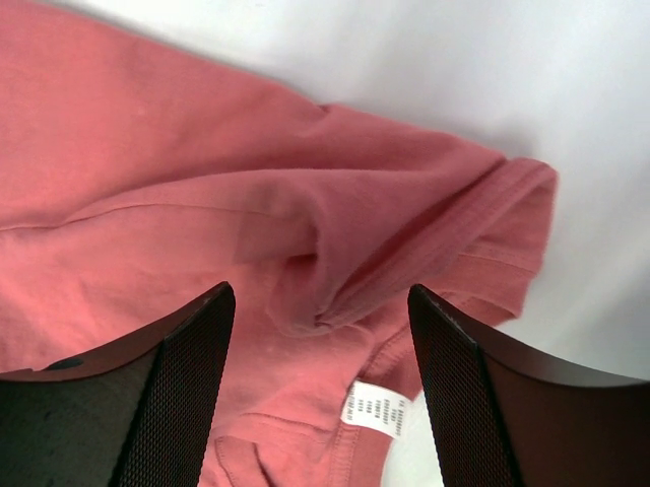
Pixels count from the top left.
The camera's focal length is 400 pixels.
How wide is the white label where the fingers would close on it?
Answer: 2.8cm
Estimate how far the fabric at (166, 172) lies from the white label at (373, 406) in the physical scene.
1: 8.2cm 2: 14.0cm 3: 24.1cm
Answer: 2
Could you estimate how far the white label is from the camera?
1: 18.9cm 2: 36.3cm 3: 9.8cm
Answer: 1
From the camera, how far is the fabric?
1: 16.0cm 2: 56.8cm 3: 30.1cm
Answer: 1
